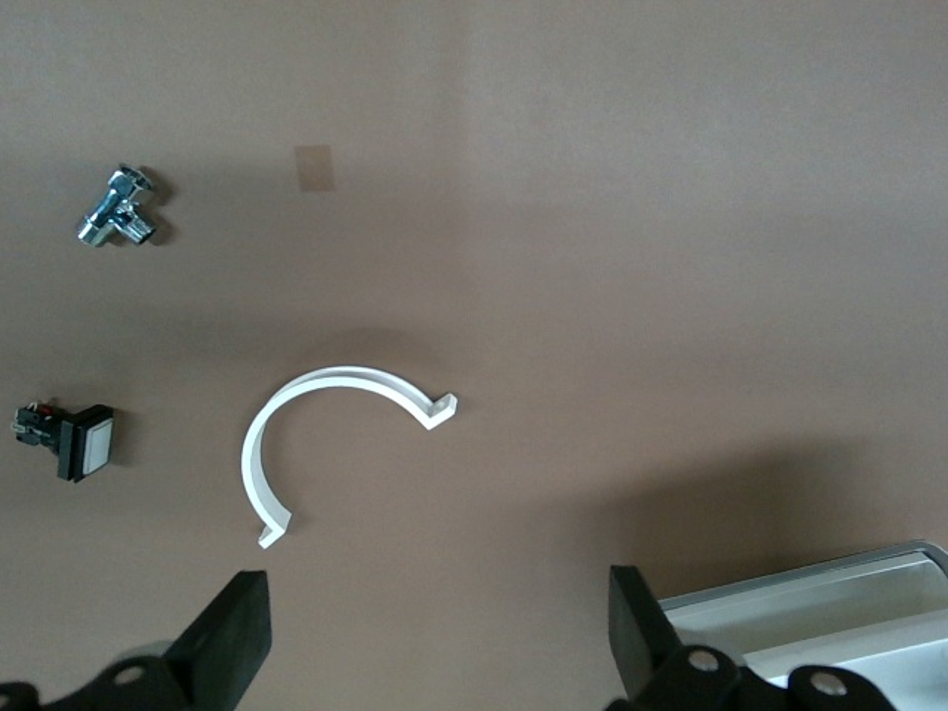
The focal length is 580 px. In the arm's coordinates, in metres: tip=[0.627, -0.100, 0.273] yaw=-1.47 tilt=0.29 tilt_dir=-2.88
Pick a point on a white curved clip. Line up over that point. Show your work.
White curved clip: at (382, 384)
Going straight down, the gripper lands at: (445, 308)
Error right in the image ~ -0.050 m
Error up in the image ~ -0.053 m
Image right, in the arm's axes = (cos(yaw), sin(yaw)) = (cos(-1.47), sin(-1.47)) = (0.101, -0.995)
Image up, in the arm's axes = (-sin(yaw), cos(yaw)) = (0.995, 0.101)
Move = error right * image right + error up * image up = -0.050 * (0.101, -0.995) + (-0.053) * (0.995, 0.101) = (-0.058, 0.044) m
Target = tip + move = (0.627, -0.100) + (-0.058, 0.044) = (0.569, -0.056) m
Length of the move = sqrt((-0.058)**2 + 0.044**2) = 0.073 m
Lined up already (within 0.02 m)? 0.073 >= 0.02, so no
